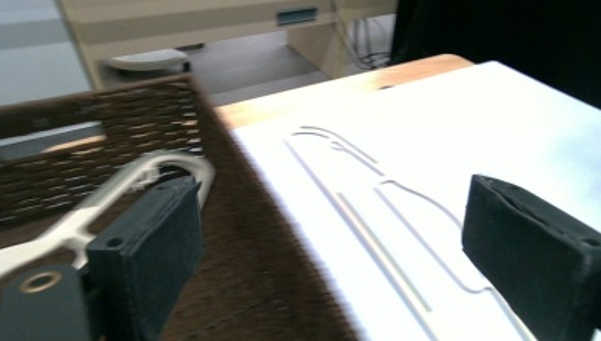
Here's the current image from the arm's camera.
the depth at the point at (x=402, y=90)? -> Around 564 mm.
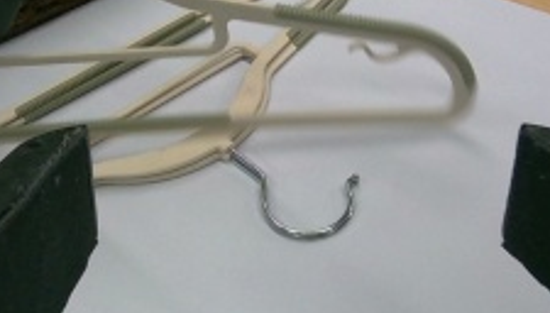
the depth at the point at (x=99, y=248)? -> Around 268 mm.
